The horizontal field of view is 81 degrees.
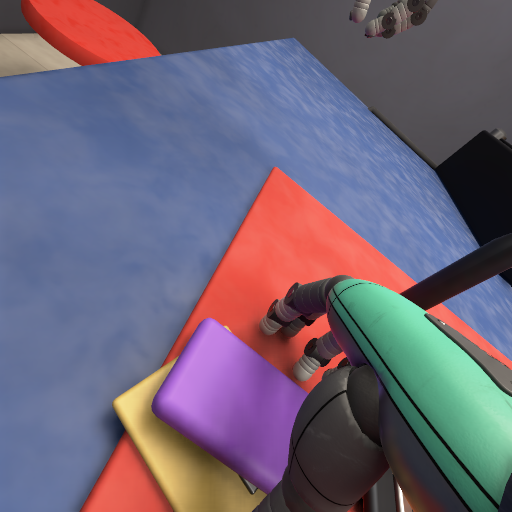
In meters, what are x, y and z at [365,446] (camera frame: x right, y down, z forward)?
(0.030, 0.053, 0.084)

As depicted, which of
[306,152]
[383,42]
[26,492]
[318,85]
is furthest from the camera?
[383,42]

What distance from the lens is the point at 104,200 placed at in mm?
213

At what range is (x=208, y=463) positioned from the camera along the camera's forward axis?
5.60 inches

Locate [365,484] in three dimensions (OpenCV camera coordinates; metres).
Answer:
(0.032, 0.067, 0.088)

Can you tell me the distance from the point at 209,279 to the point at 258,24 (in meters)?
2.48

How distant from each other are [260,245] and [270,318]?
9.2cm

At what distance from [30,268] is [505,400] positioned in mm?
199

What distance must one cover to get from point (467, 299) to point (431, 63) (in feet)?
6.88

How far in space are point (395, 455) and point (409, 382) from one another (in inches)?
0.67

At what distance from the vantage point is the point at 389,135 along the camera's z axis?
4.387 ft

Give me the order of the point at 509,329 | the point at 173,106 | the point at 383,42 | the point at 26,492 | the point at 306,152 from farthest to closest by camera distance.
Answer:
the point at 383,42, the point at 509,329, the point at 306,152, the point at 173,106, the point at 26,492

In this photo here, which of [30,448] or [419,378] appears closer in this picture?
[419,378]

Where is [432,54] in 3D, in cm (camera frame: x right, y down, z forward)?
(115.1, -131.4, 196.6)

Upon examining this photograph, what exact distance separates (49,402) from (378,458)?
0.438 feet

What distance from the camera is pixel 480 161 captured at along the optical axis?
1271mm

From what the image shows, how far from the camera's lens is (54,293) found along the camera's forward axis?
0.16 m

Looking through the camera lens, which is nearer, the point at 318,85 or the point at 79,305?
the point at 79,305

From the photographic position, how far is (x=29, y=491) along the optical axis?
113 mm

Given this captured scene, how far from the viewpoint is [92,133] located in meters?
0.25

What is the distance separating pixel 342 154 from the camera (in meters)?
0.67

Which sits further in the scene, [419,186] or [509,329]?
[419,186]

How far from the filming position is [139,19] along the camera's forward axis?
2.26m
